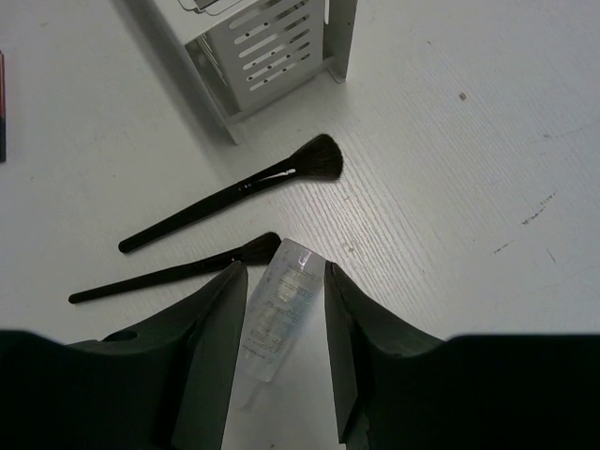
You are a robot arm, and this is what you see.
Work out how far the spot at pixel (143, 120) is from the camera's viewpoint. Roughly 12.3 inches
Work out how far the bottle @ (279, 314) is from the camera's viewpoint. Roughly 9.7 inches
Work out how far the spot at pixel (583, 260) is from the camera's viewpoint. Roughly 11.0 inches
